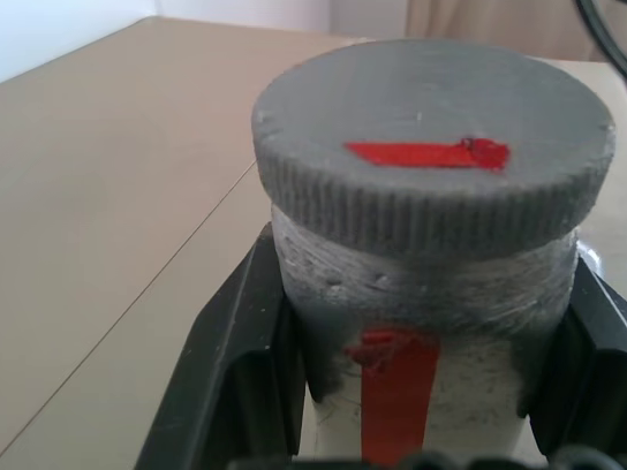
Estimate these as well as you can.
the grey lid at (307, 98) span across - 2 in.
